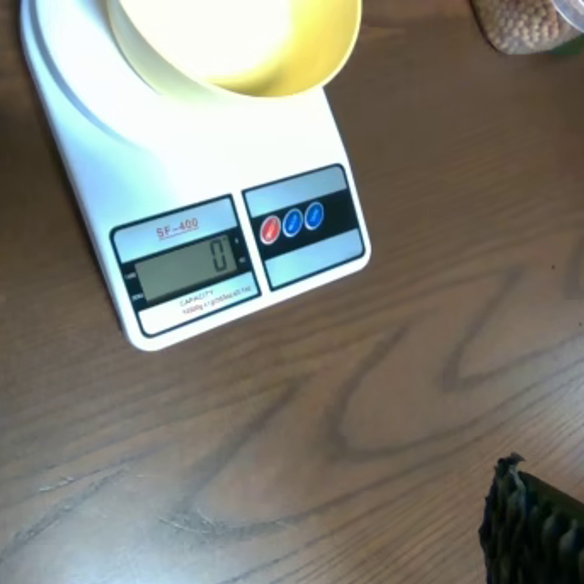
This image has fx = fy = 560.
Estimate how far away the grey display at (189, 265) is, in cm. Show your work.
Real size ≈ 5.0 cm
Endpoints: (141, 282), (232, 252)
Size in pixels = √((232 - 141)² + (282 - 252)²) = 96 px
Depth = focal length × real size / size in pixels = 560 × 5.0 / 96 = 29.2 cm
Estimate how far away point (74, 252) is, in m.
0.27
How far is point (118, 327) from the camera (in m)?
0.28
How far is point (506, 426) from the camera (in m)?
0.37
